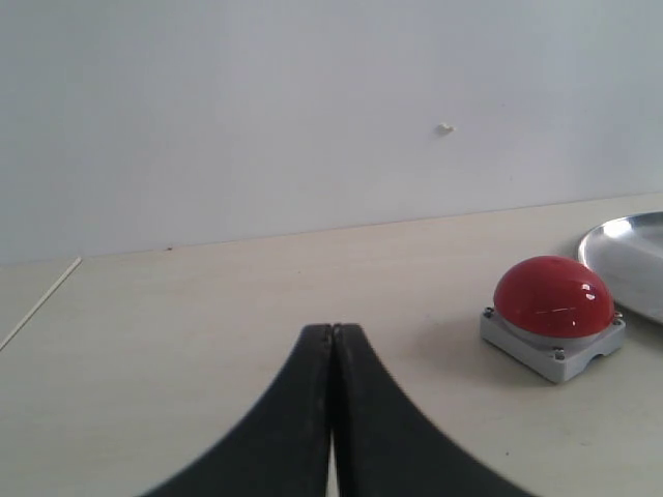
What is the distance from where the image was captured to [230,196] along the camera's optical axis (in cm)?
68.3

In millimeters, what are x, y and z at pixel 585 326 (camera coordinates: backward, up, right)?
(-392, -77, 195)

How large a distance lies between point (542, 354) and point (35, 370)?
46.2 cm

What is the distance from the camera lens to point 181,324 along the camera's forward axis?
54.2cm

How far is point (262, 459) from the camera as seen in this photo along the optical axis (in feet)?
0.216

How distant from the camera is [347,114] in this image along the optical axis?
0.635m

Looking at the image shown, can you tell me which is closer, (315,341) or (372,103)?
(315,341)

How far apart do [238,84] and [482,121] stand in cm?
30.5

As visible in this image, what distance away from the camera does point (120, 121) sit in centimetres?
63.2

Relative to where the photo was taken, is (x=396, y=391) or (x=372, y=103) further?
(x=372, y=103)

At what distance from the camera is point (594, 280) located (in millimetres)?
412

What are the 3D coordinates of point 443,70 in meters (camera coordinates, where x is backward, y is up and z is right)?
(-0.613, 0.185, 0.136)

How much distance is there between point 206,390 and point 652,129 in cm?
61.8

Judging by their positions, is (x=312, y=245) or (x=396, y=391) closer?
(x=396, y=391)

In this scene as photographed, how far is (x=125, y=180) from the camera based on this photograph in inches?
26.29

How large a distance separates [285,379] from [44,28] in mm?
632

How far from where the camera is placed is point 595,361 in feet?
1.376

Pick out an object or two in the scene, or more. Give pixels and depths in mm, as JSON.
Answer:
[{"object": "red button", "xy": [551, 300], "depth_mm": 400}]
